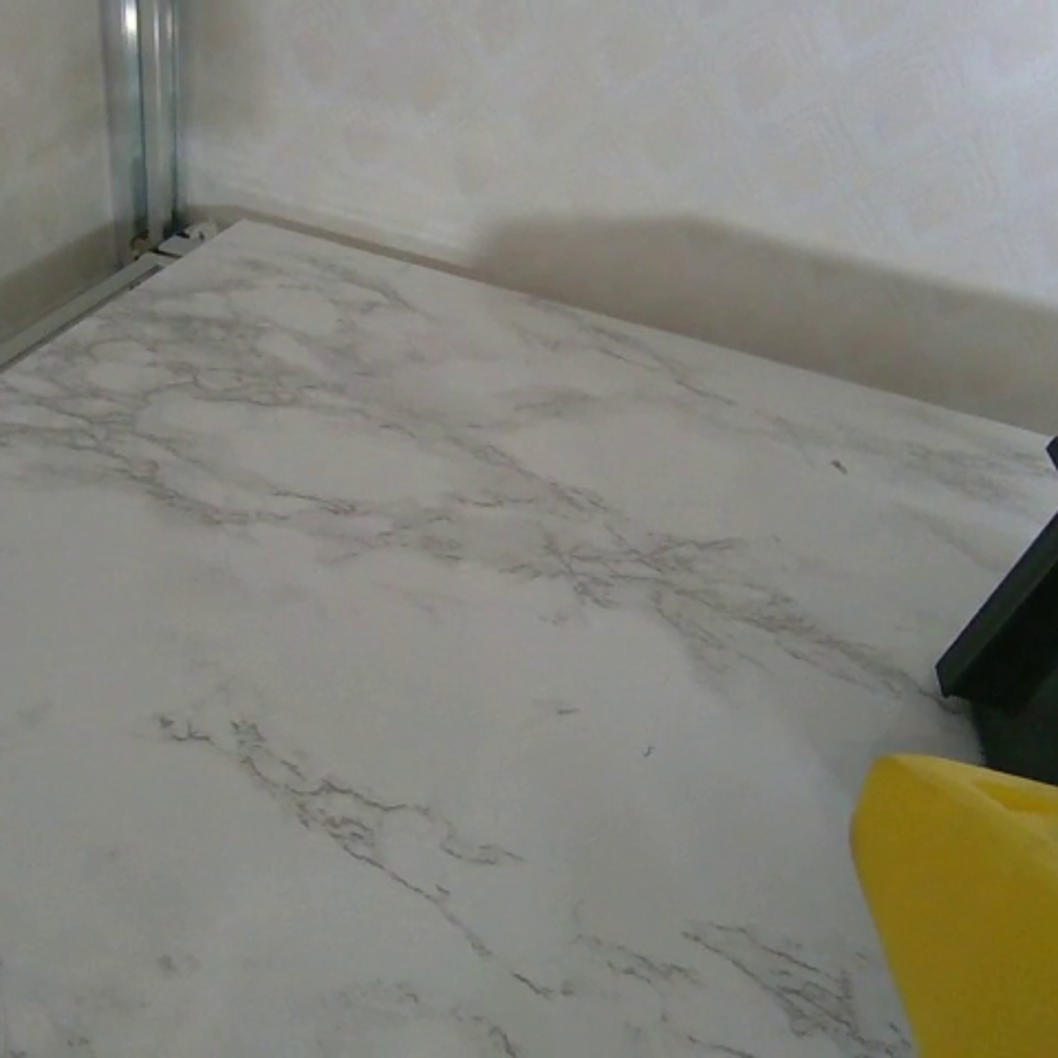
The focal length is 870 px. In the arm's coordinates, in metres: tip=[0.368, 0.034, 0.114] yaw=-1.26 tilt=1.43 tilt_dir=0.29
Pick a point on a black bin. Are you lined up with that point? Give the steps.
Black bin: at (1054, 640)
Going straight down, the gripper lands: below the image
Gap right in the image ≈ 0.184 m
Gap up in the image ≈ 0.112 m
Image right, in the arm's axes = (cos(yaw), sin(yaw)) = (cos(-1.26), sin(-1.26)) = (0.306, -0.952)
Image up, in the arm's axes = (-sin(yaw), cos(yaw)) = (0.952, 0.306)
Move = gap right · image right + gap up · image up = 0.184 · (0.306, -0.952) + 0.112 · (0.952, 0.306) = (0.163, -0.141) m
Goal = tip + move = (0.368, 0.034) + (0.163, -0.141) = (0.531, -0.107) m
Length of the move = √(0.163² + (-0.141)²) = 0.216 m
Lined up (within 0.02 m)? 0.216 ≥ 0.02, so no
